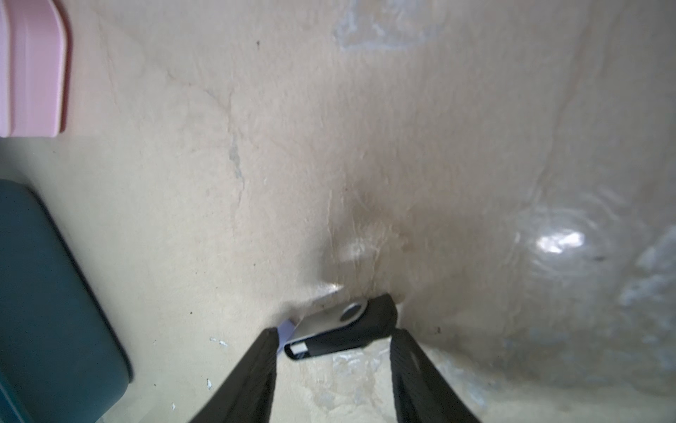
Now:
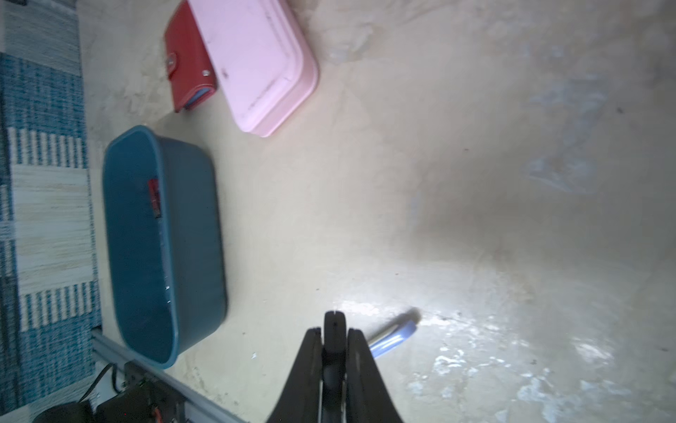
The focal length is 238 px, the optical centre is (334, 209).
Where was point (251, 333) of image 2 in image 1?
[160, 383]
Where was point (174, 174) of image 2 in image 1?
out of view
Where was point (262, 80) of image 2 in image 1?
out of view
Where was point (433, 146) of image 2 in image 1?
[220, 57]
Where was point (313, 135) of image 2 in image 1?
[102, 109]
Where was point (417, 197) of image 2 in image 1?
[233, 146]
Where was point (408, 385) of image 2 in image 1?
[317, 398]
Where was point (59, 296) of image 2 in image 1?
out of view
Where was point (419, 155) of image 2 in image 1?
[211, 81]
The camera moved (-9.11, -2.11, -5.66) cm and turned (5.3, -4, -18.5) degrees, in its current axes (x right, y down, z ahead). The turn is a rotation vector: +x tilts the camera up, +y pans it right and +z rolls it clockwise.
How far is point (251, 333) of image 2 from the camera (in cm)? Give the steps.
Same point in image 1: (160, 383)
Lens distortion: small, but non-square pixels can throw off triangulation
Depth ≈ 27.4 cm
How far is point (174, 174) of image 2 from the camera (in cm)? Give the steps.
Same point in image 1: out of view, so can't triangulate
Depth ≈ 24.5 cm
